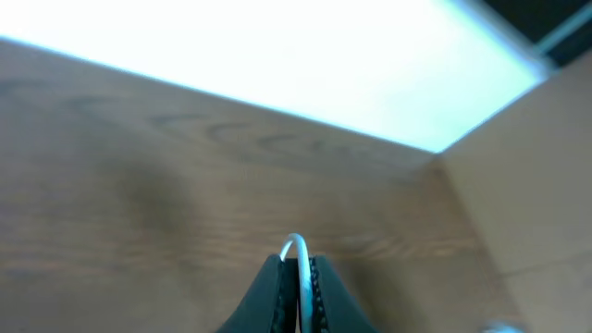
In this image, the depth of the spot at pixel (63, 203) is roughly 364 mm.
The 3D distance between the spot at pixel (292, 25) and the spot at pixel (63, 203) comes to 443 mm.
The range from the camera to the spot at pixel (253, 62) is 578 mm.
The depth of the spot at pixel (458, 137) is 977 mm.
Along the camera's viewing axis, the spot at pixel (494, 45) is 690 mm out.
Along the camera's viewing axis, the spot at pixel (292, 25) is 536 mm out.
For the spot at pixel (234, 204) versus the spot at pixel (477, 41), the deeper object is the spot at pixel (477, 41).
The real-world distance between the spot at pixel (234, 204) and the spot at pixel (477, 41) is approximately 636 mm.
